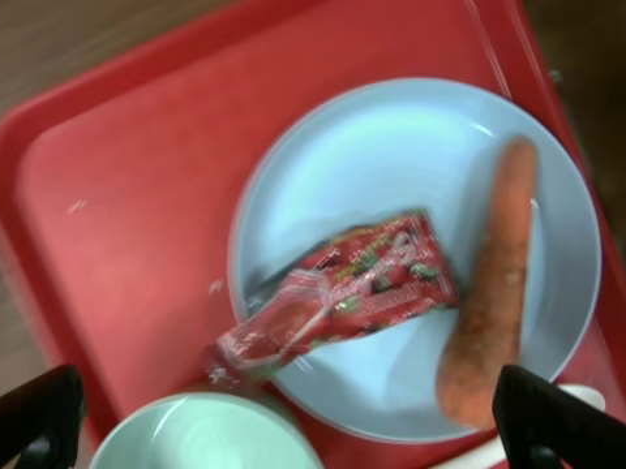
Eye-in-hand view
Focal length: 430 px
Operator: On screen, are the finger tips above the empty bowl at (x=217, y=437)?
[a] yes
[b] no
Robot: [a] yes
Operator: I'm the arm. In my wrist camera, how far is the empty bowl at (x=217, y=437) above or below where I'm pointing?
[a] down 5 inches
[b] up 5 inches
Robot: [a] down 5 inches
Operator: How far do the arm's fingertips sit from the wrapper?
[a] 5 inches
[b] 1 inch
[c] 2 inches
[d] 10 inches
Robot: [a] 5 inches
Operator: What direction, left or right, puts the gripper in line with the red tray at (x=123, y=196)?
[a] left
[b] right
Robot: [a] left
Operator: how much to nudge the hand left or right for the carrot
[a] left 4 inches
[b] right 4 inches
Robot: [b] right 4 inches
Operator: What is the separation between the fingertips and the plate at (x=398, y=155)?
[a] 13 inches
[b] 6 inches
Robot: [b] 6 inches
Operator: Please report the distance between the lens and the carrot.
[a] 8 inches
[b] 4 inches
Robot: [a] 8 inches
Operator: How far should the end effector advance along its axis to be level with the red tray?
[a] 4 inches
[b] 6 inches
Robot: [b] 6 inches
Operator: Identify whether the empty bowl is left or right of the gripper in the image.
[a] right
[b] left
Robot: [b] left
